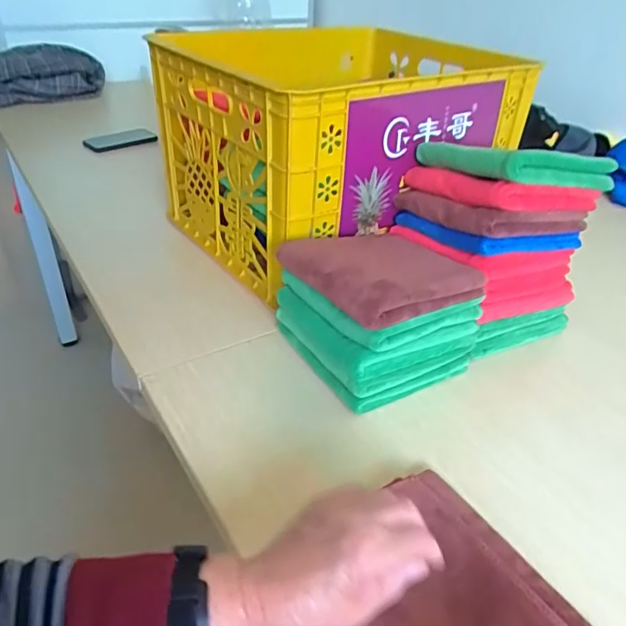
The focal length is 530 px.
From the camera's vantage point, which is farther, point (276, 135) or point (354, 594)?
point (276, 135)

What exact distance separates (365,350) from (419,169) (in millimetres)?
307

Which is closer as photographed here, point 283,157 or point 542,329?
point 283,157

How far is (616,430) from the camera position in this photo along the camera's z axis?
0.563 metres

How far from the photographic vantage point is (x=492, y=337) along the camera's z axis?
2.142ft

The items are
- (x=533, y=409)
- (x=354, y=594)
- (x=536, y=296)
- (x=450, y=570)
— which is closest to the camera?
(x=354, y=594)

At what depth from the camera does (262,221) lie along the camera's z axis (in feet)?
2.277

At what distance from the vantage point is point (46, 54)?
168.6 centimetres

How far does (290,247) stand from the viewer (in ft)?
2.026

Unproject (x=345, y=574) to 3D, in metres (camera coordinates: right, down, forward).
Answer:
(0.020, 0.157, 0.316)

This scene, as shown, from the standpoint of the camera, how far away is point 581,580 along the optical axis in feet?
1.376

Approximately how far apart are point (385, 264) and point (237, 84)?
1.001 ft

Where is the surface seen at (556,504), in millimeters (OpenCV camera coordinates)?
(223, 176, 482)

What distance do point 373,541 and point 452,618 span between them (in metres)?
0.104

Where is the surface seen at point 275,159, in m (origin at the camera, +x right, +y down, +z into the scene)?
(-0.044, -0.177, 0.607)

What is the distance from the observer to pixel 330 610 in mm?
315

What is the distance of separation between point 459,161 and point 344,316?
24.1cm

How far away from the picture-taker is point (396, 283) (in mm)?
507

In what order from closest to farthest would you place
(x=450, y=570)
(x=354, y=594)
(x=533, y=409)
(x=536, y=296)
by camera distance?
(x=354, y=594) → (x=450, y=570) → (x=533, y=409) → (x=536, y=296)

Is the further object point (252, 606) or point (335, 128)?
point (335, 128)

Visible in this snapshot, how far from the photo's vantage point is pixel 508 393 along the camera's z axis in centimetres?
59.8

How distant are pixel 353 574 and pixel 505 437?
0.940ft

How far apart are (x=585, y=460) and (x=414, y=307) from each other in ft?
0.753
